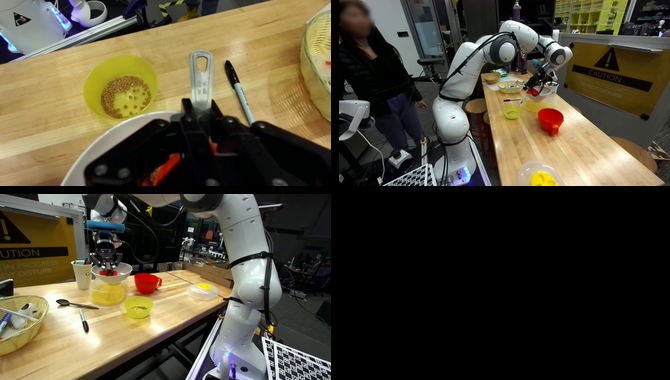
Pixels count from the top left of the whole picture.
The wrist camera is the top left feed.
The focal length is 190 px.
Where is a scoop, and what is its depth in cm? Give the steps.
Location: (201, 88)
Edge pixels: (190, 80), (212, 80)
Apparent size = 212 − 190 = 22 px
Actual size ≈ 1.8 cm
Distance from the camera = focal length × actual size / apparent size = 190 × 1.8 / 22 = 15.5 cm
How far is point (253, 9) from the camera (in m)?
0.42
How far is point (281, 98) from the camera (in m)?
0.32
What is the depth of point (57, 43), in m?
0.51
